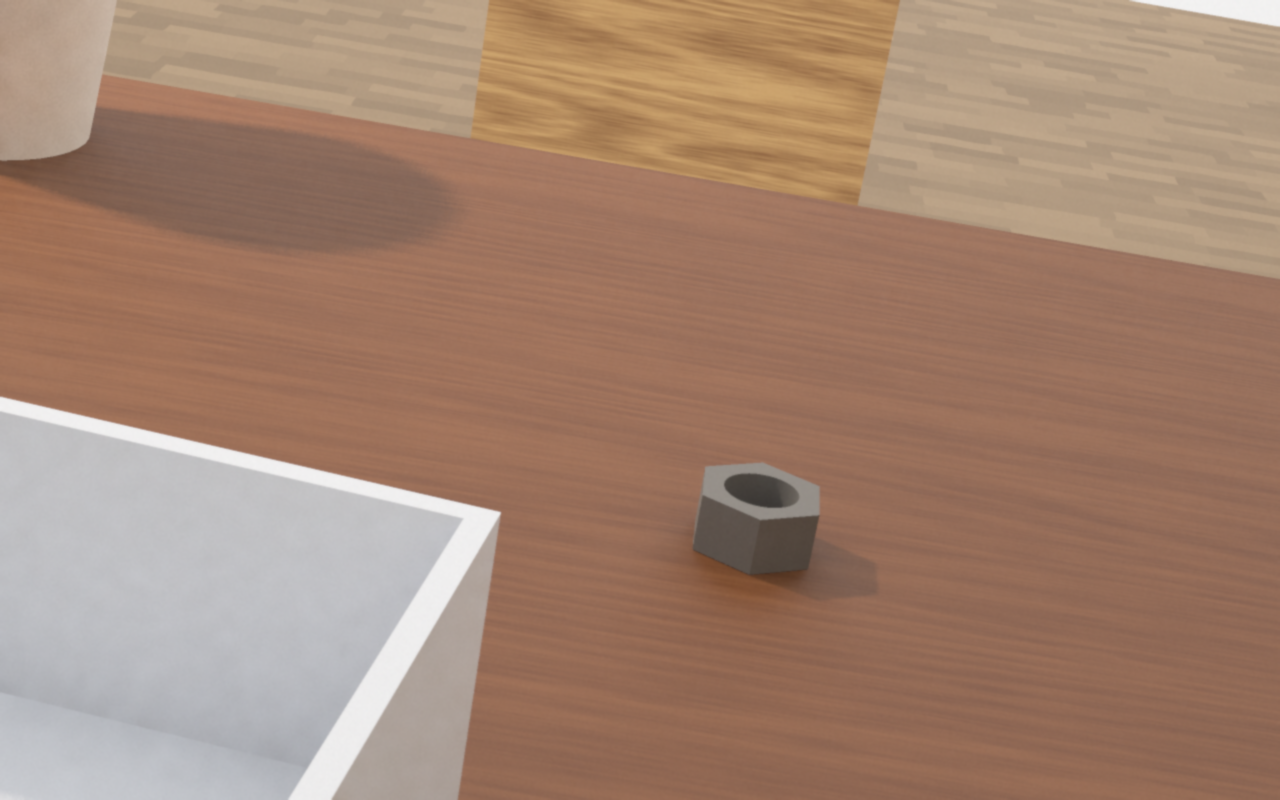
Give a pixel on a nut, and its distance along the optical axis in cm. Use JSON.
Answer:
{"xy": [756, 518], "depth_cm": 49.1}

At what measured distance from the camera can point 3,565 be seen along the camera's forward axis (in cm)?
39.4

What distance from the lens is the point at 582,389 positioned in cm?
57.5

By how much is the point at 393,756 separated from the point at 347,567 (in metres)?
0.06

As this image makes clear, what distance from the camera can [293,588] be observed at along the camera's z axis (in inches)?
15.15

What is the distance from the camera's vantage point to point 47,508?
0.39m

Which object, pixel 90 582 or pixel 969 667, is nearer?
pixel 90 582

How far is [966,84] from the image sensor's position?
13.516 ft

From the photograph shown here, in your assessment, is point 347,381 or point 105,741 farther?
point 347,381

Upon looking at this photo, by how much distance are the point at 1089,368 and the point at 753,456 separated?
13.6 centimetres

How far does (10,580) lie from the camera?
395mm

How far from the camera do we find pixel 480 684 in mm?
438

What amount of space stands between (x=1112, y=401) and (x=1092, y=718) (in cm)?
17.8

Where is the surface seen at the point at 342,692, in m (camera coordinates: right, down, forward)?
(-0.050, 0.049, 0.390)

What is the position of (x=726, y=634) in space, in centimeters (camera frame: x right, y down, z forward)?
(1.8, 4.8, 47.1)

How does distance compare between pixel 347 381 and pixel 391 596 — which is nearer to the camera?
pixel 391 596

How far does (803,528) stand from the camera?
49.7 centimetres

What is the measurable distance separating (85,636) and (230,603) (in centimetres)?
2.8
